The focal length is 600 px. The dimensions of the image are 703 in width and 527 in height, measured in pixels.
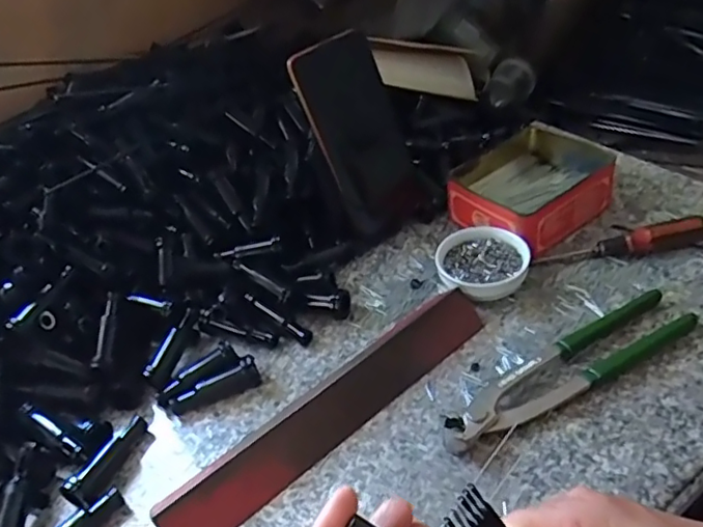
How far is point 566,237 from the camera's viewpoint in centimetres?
52.2

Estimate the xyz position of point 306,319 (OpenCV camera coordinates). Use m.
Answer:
(-0.037, 0.046, 0.493)

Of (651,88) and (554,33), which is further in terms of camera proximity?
(554,33)

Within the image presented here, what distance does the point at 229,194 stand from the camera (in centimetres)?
53.7

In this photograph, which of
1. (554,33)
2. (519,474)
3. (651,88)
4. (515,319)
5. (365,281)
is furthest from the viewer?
(554,33)

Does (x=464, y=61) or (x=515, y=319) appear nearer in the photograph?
(x=515, y=319)

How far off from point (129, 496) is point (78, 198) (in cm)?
28.3

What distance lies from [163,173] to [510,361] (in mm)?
354

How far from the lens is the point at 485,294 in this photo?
46.1cm

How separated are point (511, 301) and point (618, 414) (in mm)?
121

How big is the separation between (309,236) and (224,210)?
81mm

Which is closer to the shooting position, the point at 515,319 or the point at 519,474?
the point at 519,474

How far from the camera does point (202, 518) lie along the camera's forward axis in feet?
1.174

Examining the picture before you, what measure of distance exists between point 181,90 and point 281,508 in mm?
384

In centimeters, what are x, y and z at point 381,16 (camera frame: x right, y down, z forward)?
(3.7, -30.7, 74.3)

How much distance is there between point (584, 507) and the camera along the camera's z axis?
25.1cm

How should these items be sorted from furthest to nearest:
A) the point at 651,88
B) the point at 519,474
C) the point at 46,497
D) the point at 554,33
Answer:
the point at 554,33 > the point at 651,88 > the point at 46,497 > the point at 519,474

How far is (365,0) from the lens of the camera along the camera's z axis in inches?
28.28

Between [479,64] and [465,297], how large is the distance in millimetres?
431

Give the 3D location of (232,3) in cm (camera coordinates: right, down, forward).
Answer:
(-13.1, -28.7, 66.1)

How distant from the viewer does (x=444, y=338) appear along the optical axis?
45.2cm

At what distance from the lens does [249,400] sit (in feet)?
1.442

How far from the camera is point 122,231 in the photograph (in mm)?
539
